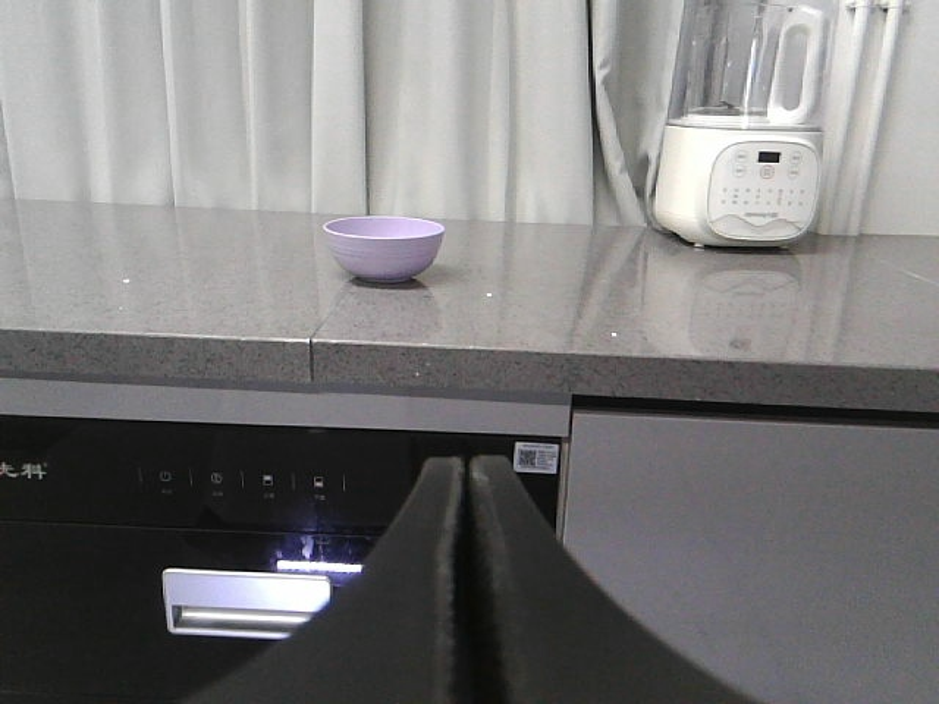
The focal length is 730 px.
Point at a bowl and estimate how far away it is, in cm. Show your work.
Location: (379, 248)
Edge pixels: (330, 249), (437, 249)
Span in pixels = 437 - 330 = 107 px
Physical span ~ 11.5 cm
Distance from the camera = focal length * physical span / span in pixels = 730 * 11.5 / 107 = 78.5 cm
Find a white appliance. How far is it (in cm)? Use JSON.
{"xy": [741, 143], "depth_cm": 96.8}
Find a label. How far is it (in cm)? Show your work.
Location: (536, 458)
Edge pixels: (514, 457), (558, 457)
Span in pixels = 558 - 514 = 44 px
Physical span ~ 4.0 cm
Distance from the camera = focal length * physical span / span in pixels = 730 * 4.0 / 44 = 66.4 cm
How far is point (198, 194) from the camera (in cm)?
123.6
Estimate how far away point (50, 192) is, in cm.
125.1
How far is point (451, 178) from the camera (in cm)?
121.4
